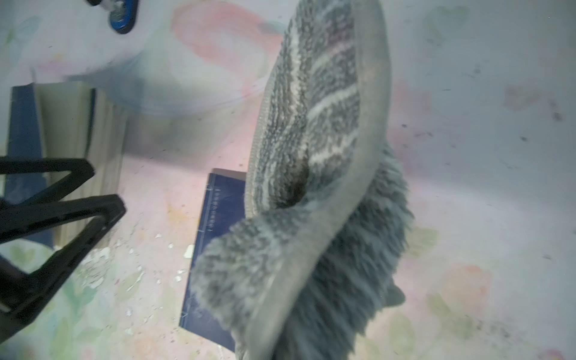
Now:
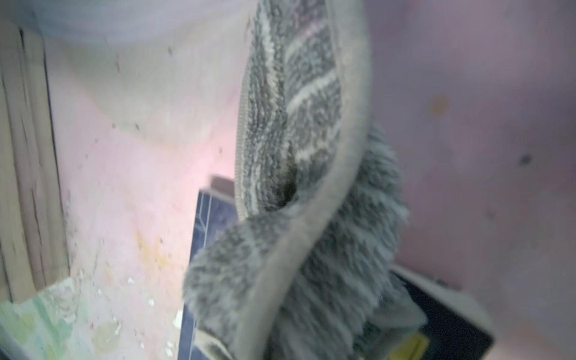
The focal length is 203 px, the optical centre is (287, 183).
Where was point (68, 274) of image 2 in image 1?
[106, 246]
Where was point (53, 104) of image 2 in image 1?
[127, 142]
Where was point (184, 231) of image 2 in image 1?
[197, 197]
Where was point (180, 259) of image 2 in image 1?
[194, 213]
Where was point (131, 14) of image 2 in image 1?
[182, 105]
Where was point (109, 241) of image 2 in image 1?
[147, 213]
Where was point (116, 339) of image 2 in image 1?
[137, 285]
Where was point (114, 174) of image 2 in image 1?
[159, 174]
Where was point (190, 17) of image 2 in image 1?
[209, 108]
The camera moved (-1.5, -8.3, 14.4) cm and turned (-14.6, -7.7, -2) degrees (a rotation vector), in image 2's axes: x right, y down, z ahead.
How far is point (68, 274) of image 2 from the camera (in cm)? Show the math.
In image 1: (106, 246)
Lens distortion: small
With the camera's turn undone = (106, 246) rotated by (14.6, 7.7, 2) degrees = (155, 184)
Parallax in y = 184 - 274 = -90 px
Pixels from centre = 184 - 183 = 1 px
Depth = (focal length × move down - pixels from centre × move ahead) / parallax = (203 × (-8.3) - 1 × 14.4) / (-90) = (-1684.9 - 14.4) / (-90) = -1699.3 / (-90) = 18.9 cm
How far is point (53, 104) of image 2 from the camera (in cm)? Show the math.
In image 1: (127, 142)
Lens distortion: small
With the camera's turn undone = (127, 142) rotated by (14.6, 7.7, 2) degrees = (158, 85)
Parallax in x = 158 - 53 = 105 px
Pixels from centre = 158 - 287 = -129 px
Depth = (focal length × move right - pixels from centre × move ahead) / parallax = (203 × (-1.5) - (-129) × 14.4) / 105 = (-304.5 - (-1857.6)) / 105 = 1553.1 / 105 = 14.8 cm
